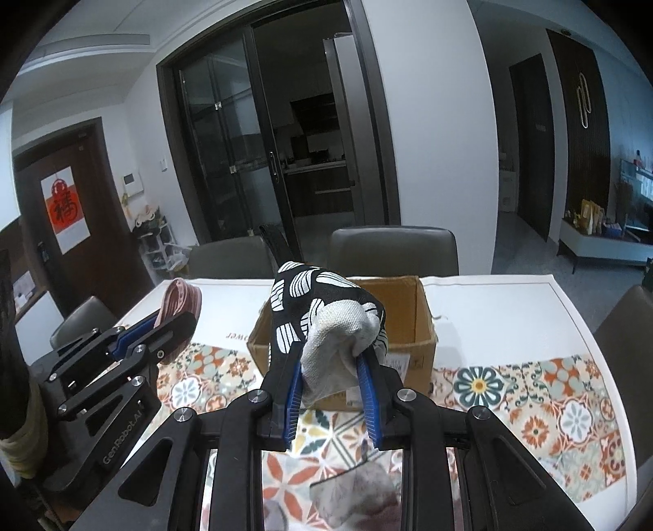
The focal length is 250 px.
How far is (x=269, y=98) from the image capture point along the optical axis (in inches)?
111.42

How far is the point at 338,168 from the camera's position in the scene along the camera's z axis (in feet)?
10.184

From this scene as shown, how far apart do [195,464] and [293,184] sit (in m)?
3.661

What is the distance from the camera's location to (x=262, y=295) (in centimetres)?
68.9

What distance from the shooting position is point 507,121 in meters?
2.175

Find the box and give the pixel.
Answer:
(416, 326)

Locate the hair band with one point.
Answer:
[179,302]

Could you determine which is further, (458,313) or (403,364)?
(458,313)

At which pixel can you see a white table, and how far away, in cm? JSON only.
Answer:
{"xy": [489, 294], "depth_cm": 51.1}

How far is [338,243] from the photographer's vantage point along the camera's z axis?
28.16 inches

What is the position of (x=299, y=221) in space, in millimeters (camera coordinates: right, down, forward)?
(-433, -857, 3518)

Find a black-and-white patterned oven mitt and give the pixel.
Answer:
[322, 314]

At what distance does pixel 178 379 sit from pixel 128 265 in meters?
1.866

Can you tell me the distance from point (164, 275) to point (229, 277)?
4.811ft

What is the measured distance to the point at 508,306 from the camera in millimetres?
460

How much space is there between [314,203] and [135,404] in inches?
140.28

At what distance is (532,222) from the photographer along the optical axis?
7.479 ft

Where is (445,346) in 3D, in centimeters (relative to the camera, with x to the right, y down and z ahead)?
(21.2, 12.0, 42.0)

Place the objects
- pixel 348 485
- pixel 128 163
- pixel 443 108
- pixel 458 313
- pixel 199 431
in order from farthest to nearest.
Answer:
pixel 128 163
pixel 443 108
pixel 458 313
pixel 348 485
pixel 199 431

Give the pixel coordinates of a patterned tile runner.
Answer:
(551, 400)

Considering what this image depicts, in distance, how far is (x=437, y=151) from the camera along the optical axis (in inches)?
42.95

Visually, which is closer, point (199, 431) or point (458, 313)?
point (199, 431)
